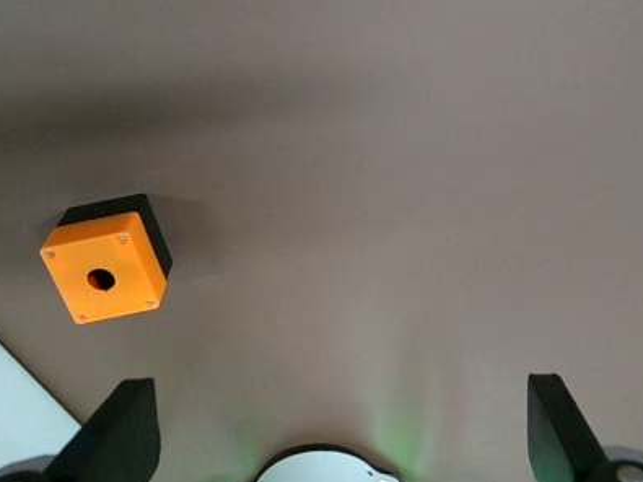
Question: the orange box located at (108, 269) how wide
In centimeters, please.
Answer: 9.4 cm or so.

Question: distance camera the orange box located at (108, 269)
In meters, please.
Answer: It's about 0.508 m away.

